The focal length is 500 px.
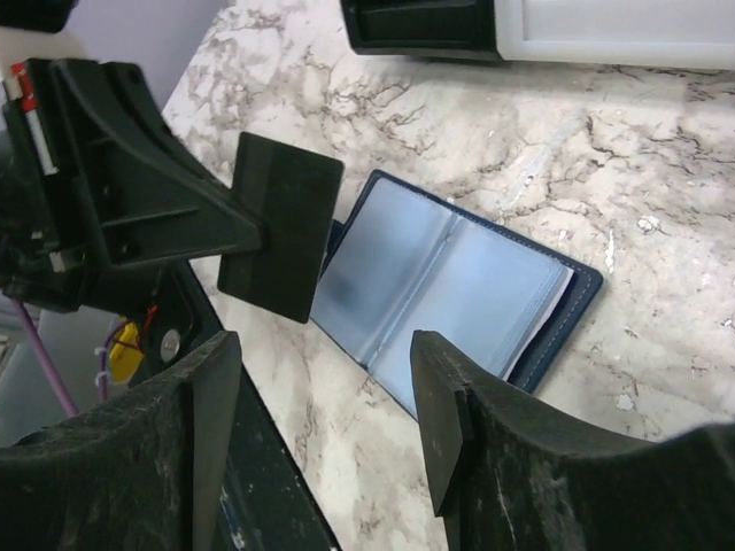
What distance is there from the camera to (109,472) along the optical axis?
0.210 ft

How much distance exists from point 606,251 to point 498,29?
0.387 feet

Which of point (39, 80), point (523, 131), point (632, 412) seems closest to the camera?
point (632, 412)

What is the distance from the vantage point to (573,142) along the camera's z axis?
9.50 inches

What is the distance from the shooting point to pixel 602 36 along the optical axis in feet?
0.687

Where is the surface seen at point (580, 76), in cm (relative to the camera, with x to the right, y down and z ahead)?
(10.5, -9.9, 25.0)

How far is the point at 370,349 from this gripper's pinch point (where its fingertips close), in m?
0.130

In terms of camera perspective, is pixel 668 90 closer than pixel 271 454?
Yes

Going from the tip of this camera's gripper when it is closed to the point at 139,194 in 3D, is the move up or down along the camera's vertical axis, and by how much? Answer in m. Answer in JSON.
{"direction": "up", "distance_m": 0.059}

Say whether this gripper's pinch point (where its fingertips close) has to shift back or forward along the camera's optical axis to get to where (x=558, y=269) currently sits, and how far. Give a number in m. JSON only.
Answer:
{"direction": "forward", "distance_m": 0.069}

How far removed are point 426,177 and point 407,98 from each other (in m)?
0.067

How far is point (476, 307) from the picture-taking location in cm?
24.0

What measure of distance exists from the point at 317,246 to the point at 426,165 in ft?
0.327

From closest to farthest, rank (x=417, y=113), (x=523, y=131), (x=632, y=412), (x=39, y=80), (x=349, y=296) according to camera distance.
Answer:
(x=632, y=412) → (x=39, y=80) → (x=523, y=131) → (x=349, y=296) → (x=417, y=113)

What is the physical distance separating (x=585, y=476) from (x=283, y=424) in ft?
0.947

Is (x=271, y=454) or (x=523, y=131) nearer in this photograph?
(x=523, y=131)

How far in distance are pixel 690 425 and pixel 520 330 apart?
70mm

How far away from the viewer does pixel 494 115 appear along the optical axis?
0.909 ft

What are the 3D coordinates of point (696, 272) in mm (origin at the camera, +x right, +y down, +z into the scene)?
(125, -1, 192)

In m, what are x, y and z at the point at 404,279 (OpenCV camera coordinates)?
(0.020, 0.002, 0.272)

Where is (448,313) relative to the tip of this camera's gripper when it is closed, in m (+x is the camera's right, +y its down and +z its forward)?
(0.052, 0.000, 0.101)

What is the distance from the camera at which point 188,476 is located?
0.096 meters

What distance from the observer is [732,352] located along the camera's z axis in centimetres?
17.8

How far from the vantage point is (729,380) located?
176 mm

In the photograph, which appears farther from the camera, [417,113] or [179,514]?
[417,113]

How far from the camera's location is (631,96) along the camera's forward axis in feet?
0.753

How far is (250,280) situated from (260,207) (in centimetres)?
3.8
